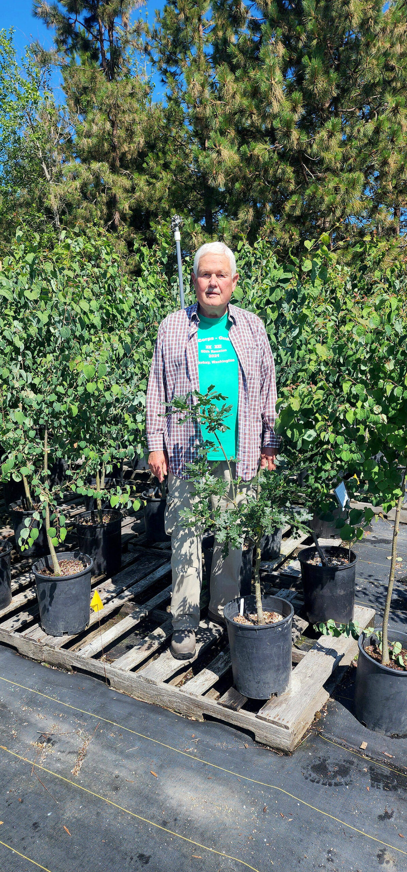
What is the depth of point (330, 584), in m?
2.623
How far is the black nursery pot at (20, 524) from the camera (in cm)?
374.0
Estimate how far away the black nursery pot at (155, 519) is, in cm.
376.4
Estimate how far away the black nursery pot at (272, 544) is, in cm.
337.7
